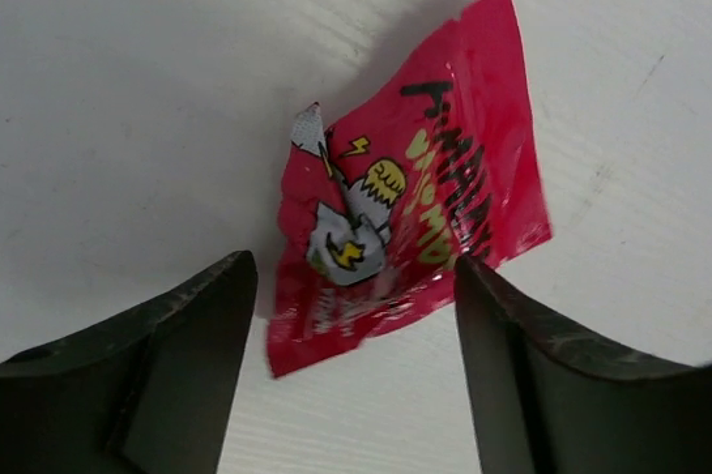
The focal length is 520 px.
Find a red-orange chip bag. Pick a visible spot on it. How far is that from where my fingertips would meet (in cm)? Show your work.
Where the fingertips would meet: pixel (351, 266), depth ~ 14.9 cm
Red-orange chip bag: pixel (422, 178), depth ~ 13.3 cm
Forward = object depth - fingertip depth = 13.3 - 14.9 = -1.6 cm
Right of the fingertips ~ 1.9 cm
Down from the fingertips ~ -2.5 cm
Distance = sqrt(forward**2 + right**2 + down**2) = sqrt((-1.6)**2 + 1.9**2 + (-2.5)**2) = 3.5 cm
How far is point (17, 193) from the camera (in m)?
0.131
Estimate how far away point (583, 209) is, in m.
0.178
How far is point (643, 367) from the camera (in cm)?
6.8
